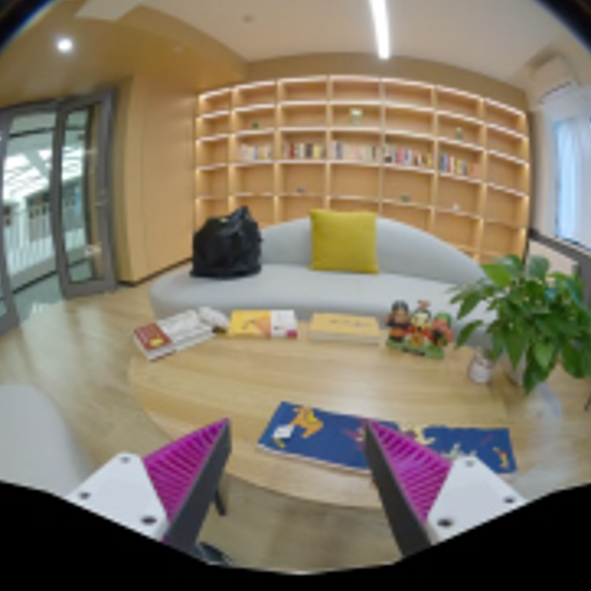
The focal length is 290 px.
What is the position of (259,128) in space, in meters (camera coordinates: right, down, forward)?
(-0.407, -1.880, 2.801)

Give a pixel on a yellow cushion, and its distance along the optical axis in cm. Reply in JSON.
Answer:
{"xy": [344, 239], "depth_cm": 163.7}

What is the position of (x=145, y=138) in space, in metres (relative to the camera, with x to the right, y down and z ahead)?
(-1.459, -1.557, 2.177)

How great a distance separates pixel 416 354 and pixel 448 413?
24.4 centimetres

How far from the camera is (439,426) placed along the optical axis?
1.552ft

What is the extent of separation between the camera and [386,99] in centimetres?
237.7

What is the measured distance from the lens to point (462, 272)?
1.585m

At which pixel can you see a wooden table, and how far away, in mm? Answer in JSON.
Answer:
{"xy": [181, 380], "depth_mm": 606}

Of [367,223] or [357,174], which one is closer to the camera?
[367,223]

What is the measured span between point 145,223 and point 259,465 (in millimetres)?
2717

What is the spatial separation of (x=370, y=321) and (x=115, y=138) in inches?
107.97

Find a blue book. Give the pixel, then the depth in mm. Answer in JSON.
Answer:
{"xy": [321, 435], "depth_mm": 469}

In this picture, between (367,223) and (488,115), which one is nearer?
(367,223)

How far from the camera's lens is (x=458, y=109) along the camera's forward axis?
86.81 inches

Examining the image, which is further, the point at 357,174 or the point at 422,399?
the point at 357,174

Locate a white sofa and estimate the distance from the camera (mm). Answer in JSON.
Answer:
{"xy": [311, 272], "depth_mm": 1612}

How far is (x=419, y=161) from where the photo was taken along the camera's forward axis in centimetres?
264.6

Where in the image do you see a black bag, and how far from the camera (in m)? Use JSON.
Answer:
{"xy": [226, 246], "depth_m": 1.385}

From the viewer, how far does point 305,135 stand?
2.867 m

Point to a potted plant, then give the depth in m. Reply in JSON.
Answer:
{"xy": [533, 311], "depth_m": 0.457}

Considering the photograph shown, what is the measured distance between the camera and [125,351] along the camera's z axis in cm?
148.1

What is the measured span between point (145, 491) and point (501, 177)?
3.648 m

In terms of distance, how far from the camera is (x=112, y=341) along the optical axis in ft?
5.158
